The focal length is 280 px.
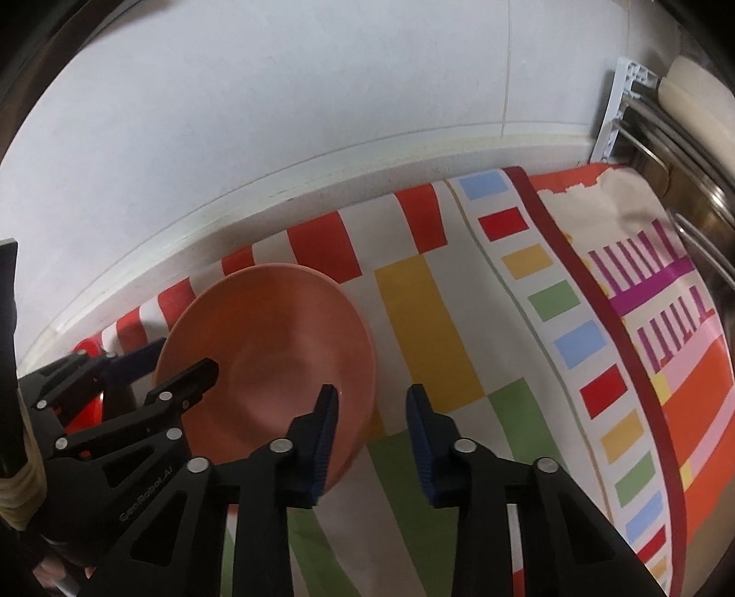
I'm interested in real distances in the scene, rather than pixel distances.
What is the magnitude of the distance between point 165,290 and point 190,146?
0.127 m

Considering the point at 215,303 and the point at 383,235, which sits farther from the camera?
the point at 383,235

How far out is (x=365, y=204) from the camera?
7.98 inches

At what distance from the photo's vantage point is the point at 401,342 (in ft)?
0.566

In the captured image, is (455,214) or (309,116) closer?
(309,116)

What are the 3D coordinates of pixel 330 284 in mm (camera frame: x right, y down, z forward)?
(-20, -16, 137)

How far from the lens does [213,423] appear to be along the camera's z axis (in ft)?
0.462

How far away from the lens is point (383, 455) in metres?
0.143

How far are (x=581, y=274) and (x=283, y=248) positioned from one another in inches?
9.09

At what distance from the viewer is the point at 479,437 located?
139 millimetres

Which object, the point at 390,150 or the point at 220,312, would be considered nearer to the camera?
the point at 220,312

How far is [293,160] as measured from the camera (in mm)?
184

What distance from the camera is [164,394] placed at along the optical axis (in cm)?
10.5

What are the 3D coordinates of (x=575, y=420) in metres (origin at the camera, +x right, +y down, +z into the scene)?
(0.124, 0.063, 0.131)

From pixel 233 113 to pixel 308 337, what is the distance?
159 mm

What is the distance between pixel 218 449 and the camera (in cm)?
13.3

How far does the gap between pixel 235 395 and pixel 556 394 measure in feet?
0.649

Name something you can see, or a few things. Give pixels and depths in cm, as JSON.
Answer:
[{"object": "bowl", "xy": [275, 362], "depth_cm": 16.6}]
